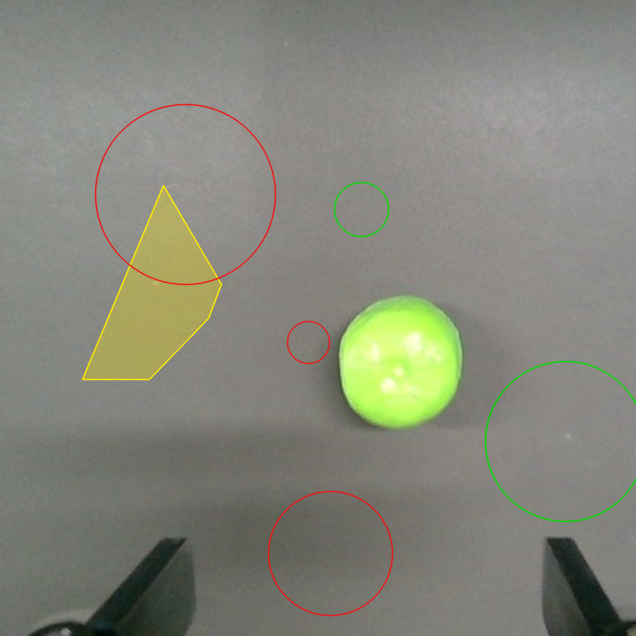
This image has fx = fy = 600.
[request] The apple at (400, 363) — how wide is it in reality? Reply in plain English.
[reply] It's about 2.9 in across.
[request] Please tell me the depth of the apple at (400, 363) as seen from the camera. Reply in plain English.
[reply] Estimated at 13.0 in.
